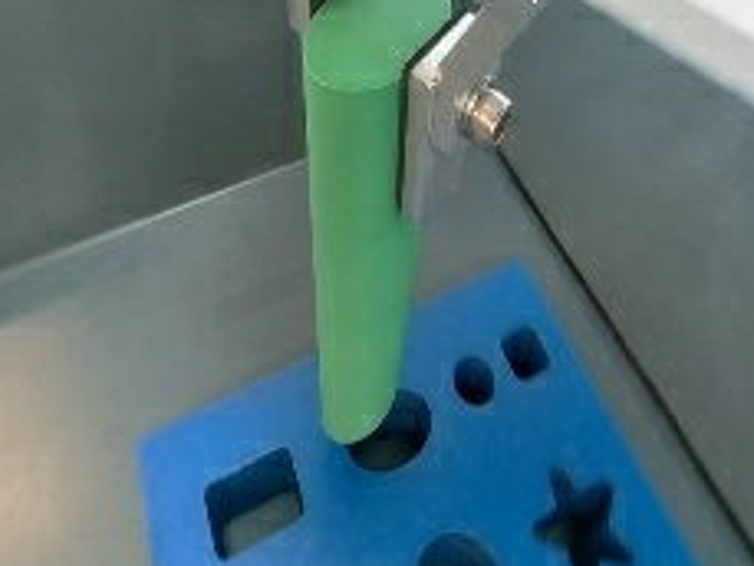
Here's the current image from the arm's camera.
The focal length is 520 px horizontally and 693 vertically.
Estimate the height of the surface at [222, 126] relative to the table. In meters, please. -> Its height is 0.039 m.
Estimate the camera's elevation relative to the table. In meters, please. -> It's 0.298 m up.
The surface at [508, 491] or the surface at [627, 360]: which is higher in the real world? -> The surface at [508, 491] is higher.
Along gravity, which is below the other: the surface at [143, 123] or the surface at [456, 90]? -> It's the surface at [143, 123].
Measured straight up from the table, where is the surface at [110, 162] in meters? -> It's 0.040 m up.
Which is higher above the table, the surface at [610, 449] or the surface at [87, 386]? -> It's the surface at [610, 449].
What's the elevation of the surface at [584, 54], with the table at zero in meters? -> It's 0.069 m up.
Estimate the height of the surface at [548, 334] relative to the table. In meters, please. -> It's 0.050 m up.
